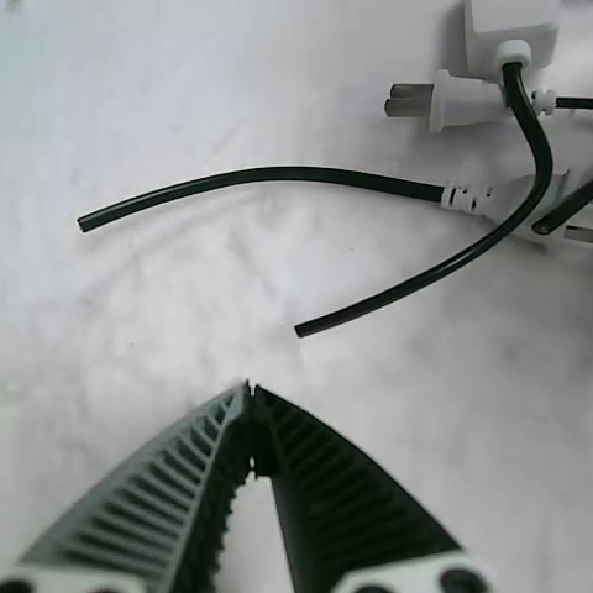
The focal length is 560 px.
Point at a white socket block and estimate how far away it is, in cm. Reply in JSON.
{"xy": [504, 30], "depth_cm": 16.2}
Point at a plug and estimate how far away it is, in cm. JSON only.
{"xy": [494, 203], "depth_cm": 15.4}
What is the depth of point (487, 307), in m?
0.147
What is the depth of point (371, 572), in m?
0.080
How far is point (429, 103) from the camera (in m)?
0.166
